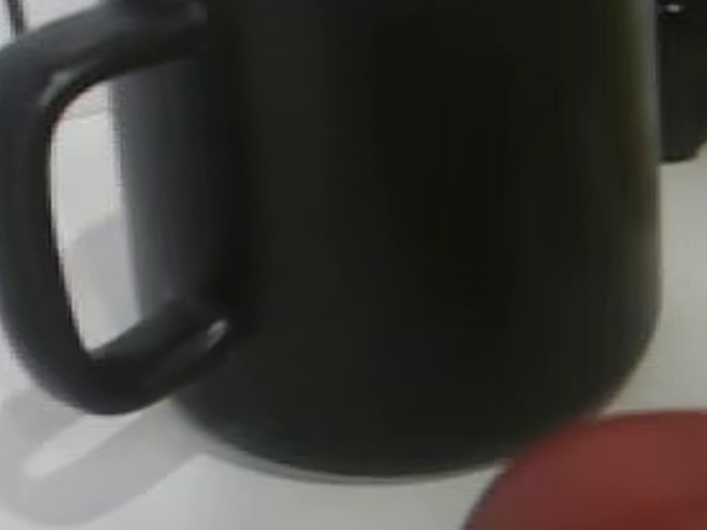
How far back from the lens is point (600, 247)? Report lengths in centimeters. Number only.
18.7
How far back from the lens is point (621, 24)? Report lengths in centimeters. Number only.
17.7
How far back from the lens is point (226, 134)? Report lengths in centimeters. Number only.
17.1
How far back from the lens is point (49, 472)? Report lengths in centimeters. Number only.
20.2
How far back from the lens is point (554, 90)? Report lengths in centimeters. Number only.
17.1
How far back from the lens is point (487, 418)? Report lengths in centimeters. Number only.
18.8
